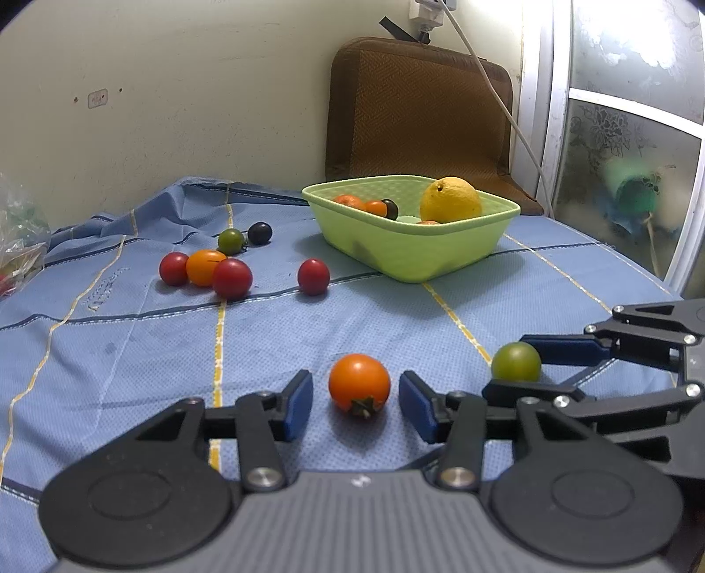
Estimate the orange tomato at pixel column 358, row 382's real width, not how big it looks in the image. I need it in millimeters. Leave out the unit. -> 27
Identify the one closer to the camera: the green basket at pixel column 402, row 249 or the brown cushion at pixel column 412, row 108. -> green basket
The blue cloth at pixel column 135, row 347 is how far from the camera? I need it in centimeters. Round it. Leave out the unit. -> 18
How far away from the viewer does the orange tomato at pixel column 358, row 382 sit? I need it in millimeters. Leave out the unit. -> 136
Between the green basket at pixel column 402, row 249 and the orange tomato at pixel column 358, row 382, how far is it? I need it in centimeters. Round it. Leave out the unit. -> 12
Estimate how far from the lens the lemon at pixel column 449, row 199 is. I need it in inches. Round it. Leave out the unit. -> 11
